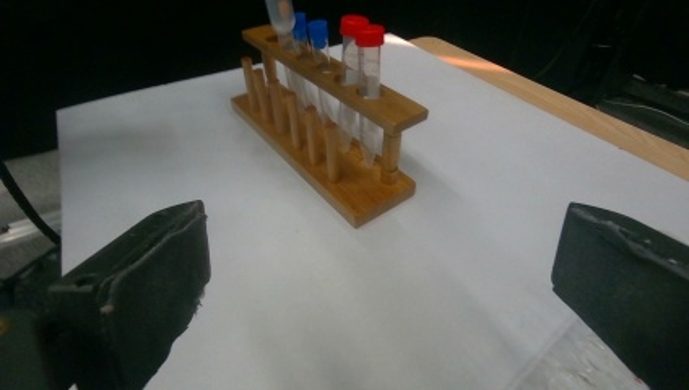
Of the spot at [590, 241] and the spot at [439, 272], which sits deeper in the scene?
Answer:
the spot at [439, 272]
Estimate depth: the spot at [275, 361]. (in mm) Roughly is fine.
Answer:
about 210 millimeters
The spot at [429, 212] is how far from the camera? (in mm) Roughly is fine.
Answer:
about 299 millimeters
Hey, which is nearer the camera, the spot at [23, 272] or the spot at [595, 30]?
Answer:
the spot at [23, 272]
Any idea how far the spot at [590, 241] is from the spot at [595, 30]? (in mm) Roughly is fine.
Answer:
about 1641 millimeters
